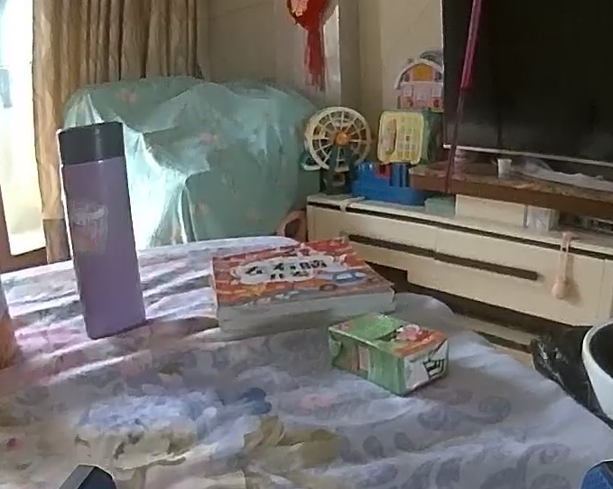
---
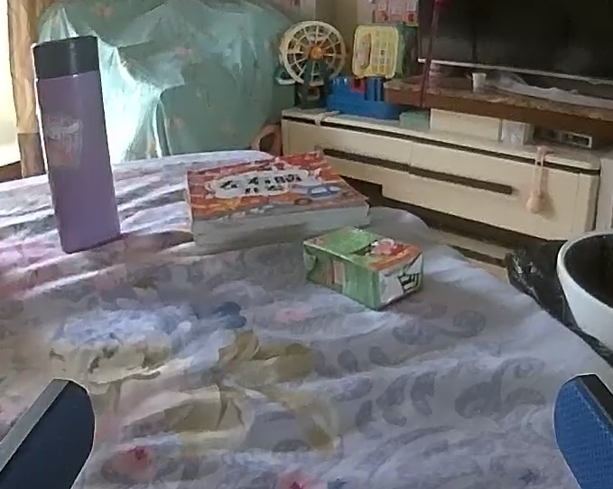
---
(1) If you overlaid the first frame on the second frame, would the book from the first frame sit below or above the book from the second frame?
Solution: below
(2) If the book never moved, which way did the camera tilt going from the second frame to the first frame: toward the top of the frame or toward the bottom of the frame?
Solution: toward the top of the frame
